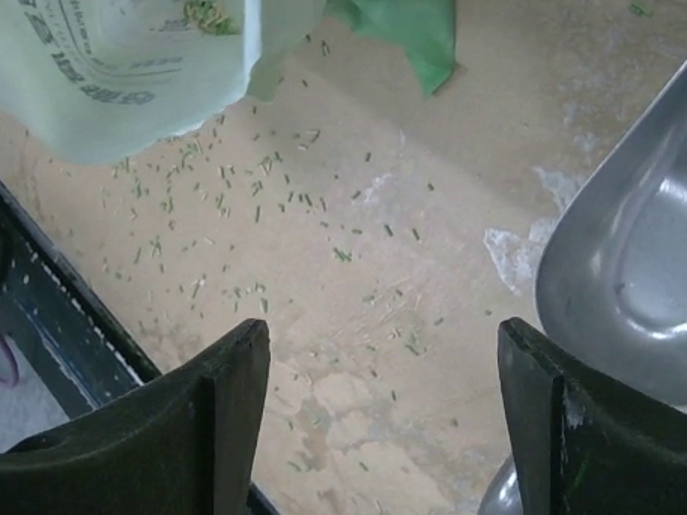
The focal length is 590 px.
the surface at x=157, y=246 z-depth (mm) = 442
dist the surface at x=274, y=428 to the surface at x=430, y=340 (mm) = 145
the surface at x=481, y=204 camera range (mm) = 271
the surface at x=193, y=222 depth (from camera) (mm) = 409
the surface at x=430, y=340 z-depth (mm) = 301
